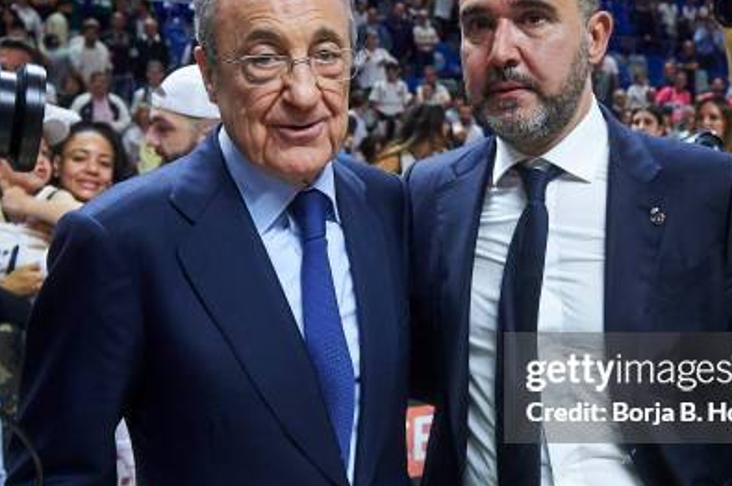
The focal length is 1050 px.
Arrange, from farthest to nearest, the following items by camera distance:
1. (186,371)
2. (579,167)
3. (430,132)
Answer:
(430,132) > (579,167) > (186,371)

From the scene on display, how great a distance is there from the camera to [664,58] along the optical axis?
57.6 ft

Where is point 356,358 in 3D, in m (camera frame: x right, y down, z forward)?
(-0.01, 0.16, 1.41)

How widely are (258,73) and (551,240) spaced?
50cm

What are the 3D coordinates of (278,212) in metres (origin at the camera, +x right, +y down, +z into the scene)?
(-0.12, -0.04, 1.41)

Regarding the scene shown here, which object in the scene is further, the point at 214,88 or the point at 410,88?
the point at 410,88

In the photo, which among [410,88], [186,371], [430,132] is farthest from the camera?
[410,88]

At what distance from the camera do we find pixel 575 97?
5.26 ft

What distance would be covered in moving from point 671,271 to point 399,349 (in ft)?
1.37

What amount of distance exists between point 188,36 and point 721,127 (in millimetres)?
8566

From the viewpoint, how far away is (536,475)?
1.46 metres

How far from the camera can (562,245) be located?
1.55 m

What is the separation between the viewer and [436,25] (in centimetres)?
1534

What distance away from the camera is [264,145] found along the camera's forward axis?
54.4 inches

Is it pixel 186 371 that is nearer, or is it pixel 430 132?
pixel 186 371

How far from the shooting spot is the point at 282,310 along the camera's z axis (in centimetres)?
134

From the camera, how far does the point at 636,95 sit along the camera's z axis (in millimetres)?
13208

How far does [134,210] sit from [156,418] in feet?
0.87

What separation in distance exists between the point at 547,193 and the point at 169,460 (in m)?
0.68

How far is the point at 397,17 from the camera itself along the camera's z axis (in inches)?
567

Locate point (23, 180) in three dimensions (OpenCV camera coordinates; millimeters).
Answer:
(-1070, -193, 3319)

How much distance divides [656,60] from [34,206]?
15.6m

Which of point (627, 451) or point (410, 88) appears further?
point (410, 88)
